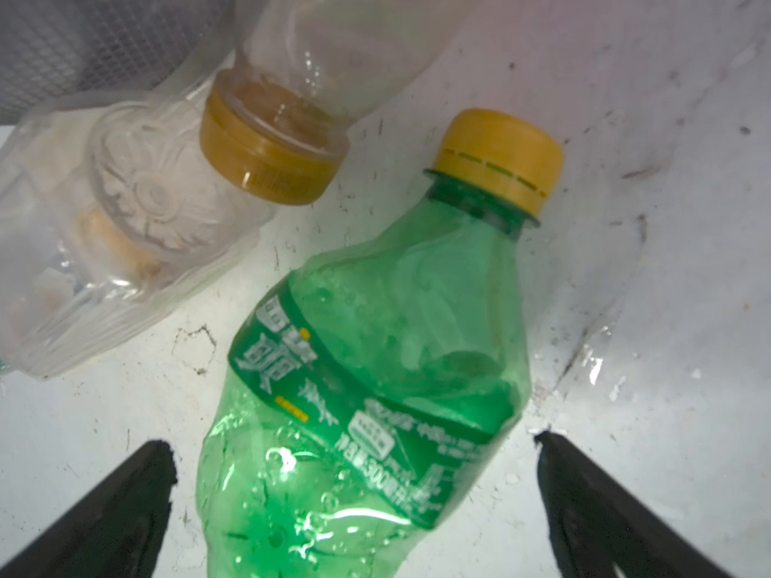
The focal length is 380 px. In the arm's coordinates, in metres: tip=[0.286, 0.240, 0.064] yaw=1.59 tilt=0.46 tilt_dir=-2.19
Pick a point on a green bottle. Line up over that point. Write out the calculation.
Green bottle: pixel (377, 386)
Going straight down, the gripper lands at: (347, 452)
Error right in the picture ≈ 0.008 m
Error up in the picture ≈ 0.020 m
Picture right, in the arm's axes = (cos(yaw), sin(yaw)) = (cos(1.59), sin(1.59)) = (-0.019, 1.000)
Picture up, in the arm's axes = (-sin(yaw), cos(yaw)) = (-1.000, -0.019)
Move = error right × picture right + error up × picture up = 0.008 × (-0.019, 1.000) + 0.020 × (-1.000, -0.019) = (-0.020, 0.008) m
New position = tip + move = (0.286, 0.240) + (-0.020, 0.008) = (0.266, 0.248) m
Length of the move = √((-0.020)² + 0.008²) = 0.022 m
Already lined up (within 0.02 m)? 0.022 ≥ 0.02, so no
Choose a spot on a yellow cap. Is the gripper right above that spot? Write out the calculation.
Yellow cap: pixel (267, 165)
Going straight down, the gripper lands at: (347, 452)
Error right in the picture ≈ -0.025 m
Error up in the picture ≈ 0.064 m
Picture right, in the arm's axes = (cos(yaw), sin(yaw)) = (cos(1.59), sin(1.59)) = (-0.019, 1.000)
Picture up, in the arm's axes = (-sin(yaw), cos(yaw)) = (-1.000, -0.019)
Move = error right × picture right + error up × picture up = -0.025 × (-0.019, 1.000) + 0.064 × (-1.000, -0.019) = (-0.064, -0.026) m
New position = tip + move = (0.286, 0.240) + (-0.064, -0.026) = (0.222, 0.214) m
Length of the move = √((-0.064)² + (-0.026)²) = 0.069 m
Lined up (within 0.02 m)? 0.069 ≥ 0.02, so no
